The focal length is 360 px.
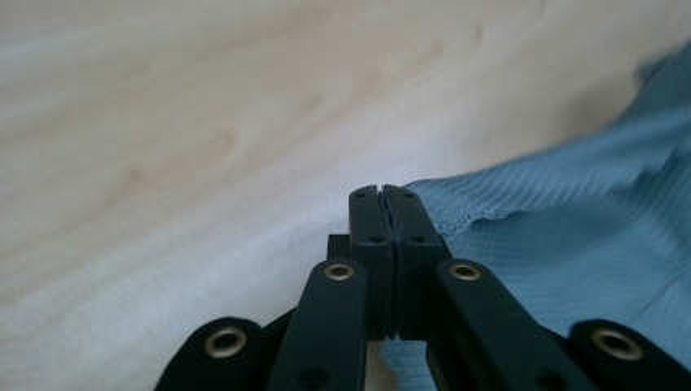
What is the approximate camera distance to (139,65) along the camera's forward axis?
18.4cm

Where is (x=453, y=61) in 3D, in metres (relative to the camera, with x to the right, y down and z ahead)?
(0.063, -0.079, 0.206)

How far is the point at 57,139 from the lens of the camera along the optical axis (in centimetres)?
15.8

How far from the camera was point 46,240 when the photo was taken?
5.30 inches

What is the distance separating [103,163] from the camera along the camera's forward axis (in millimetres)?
153

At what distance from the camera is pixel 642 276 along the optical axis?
142 millimetres

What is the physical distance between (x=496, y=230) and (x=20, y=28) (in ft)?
0.86

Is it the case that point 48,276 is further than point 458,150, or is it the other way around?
point 458,150

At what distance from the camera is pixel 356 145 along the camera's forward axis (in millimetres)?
170

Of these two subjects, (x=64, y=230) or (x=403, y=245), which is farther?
(x=64, y=230)

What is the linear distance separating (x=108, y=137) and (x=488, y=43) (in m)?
0.21

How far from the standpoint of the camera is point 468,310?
0.200ft

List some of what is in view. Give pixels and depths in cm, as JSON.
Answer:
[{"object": "cloth", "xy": [571, 245], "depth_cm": 14.4}]

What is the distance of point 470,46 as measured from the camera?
0.703 ft

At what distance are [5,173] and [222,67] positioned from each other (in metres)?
0.10

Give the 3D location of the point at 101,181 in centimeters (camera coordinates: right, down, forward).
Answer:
(-10.3, -0.6, 14.9)

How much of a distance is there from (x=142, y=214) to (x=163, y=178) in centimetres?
1.8

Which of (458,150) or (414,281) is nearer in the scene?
(414,281)
